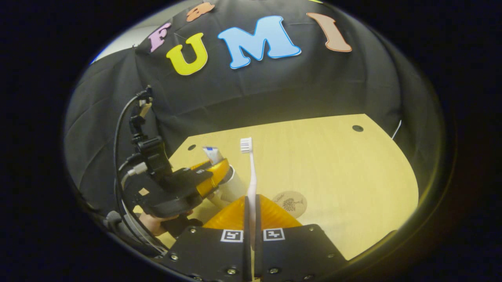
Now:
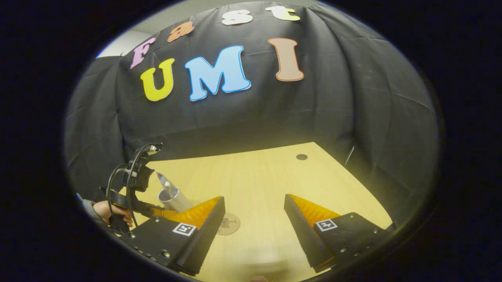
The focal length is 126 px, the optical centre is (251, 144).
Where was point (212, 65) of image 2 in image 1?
[252, 34]
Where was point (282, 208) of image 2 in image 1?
[348, 184]
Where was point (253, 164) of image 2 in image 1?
[310, 134]
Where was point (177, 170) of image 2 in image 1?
[223, 142]
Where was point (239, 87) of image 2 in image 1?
[288, 53]
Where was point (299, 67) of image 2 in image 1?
[345, 40]
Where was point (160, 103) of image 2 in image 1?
[195, 76]
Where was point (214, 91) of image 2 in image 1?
[259, 57]
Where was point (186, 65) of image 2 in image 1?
[220, 36]
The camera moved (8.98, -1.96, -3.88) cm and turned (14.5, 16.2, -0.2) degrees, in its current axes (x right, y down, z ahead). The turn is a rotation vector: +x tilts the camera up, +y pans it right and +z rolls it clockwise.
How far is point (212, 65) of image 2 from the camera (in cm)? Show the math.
In image 1: (252, 34)
Lens distortion: too large to triangulate
Depth ≈ 53.4 cm
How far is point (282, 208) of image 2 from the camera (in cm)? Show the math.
In image 1: (348, 184)
Lens distortion: too large to triangulate
Depth ≈ 30.2 cm
